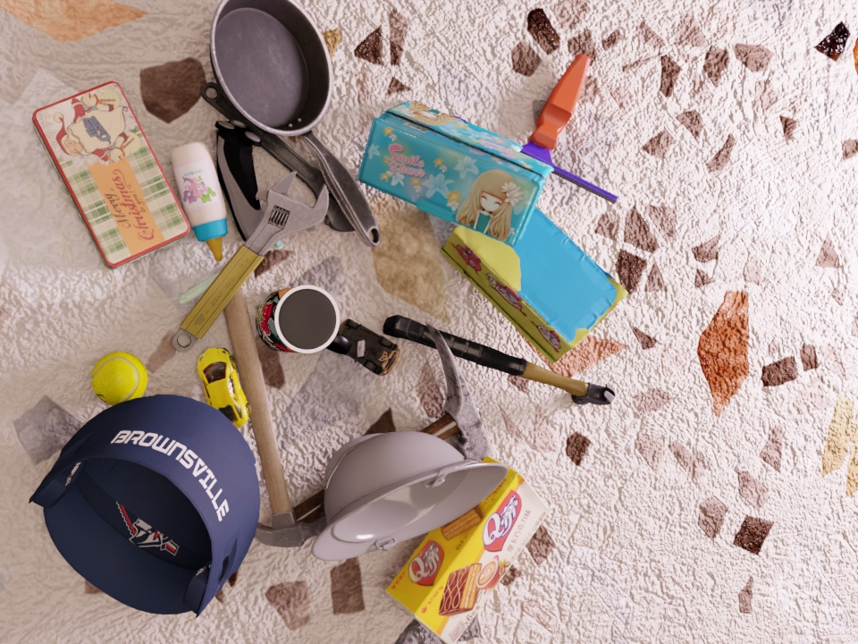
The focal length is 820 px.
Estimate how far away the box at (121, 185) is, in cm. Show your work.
Opposite edges: (72, 95), (152, 251)
Actual span ≈ 21.0 cm
Apparent span = √((152 − 72)² + (251 − 95)²) = 175 px
Distance = focal length × actual span / apparent span = 820 × 21.0 / 175 = 98.4 cm
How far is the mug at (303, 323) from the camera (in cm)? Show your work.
Opposite edges: (255, 320), (340, 320)
Actual span ≈ 10.7 cm
Apparent span = 340 − 255 = 85 px
Distance = focal length × actual span / apparent span = 820 × 10.7 / 85 = 103.2 cm
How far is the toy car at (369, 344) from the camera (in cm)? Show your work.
Opposite edges: (337, 333), (395, 364)
Actual span ≈ 8.5 cm
Apparent span = √((395 − 337)² + (364 − 333)²) = 66 px
Distance = focal length × actual span / apparent span = 820 × 8.5 / 66 = 105.6 cm
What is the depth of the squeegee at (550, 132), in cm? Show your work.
Opposite edges: (582, 53), (612, 202)
Actual span ≈ 21.5 cm
Apparent span = √((612 − 582)² + (202 − 53)²) = 152 px
Distance = focal length × actual span / apparent span = 820 × 21.5 / 152 = 116.0 cm
